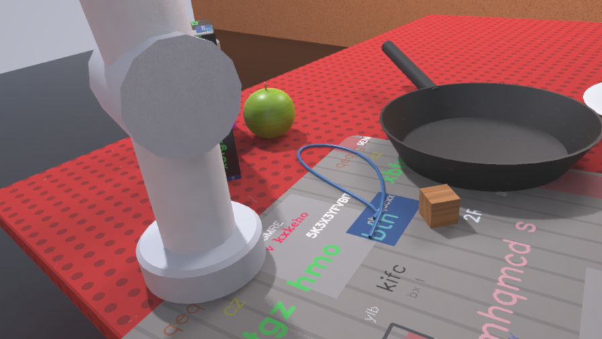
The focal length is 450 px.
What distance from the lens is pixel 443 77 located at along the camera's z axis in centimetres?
79.0

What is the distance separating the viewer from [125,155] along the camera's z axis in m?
0.631

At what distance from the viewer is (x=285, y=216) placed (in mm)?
459

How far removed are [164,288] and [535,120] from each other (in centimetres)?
49.1

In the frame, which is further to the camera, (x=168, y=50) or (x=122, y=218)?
(x=122, y=218)

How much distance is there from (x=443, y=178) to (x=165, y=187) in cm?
28.9

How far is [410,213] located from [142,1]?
0.304 meters

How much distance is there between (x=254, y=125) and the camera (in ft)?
1.975

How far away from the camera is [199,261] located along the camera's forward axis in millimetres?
354

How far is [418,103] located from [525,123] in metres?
0.138

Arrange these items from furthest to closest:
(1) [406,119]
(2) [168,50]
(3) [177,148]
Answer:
(1) [406,119], (3) [177,148], (2) [168,50]

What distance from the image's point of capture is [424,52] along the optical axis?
946 mm

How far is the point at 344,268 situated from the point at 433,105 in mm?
329

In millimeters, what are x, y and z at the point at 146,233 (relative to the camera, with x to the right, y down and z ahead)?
(-137, 56, 395)

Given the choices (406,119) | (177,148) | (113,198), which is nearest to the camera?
(177,148)

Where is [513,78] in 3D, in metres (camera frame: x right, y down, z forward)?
(0.358, -0.153, 0.753)

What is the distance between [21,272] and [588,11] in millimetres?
2786

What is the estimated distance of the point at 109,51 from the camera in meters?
0.285

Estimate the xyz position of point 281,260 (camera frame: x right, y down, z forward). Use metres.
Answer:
(-0.017, 0.081, 0.399)

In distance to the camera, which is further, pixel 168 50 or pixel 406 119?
pixel 406 119

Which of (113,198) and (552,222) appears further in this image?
(113,198)

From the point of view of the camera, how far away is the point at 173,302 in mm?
360

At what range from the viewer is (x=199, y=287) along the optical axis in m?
0.350
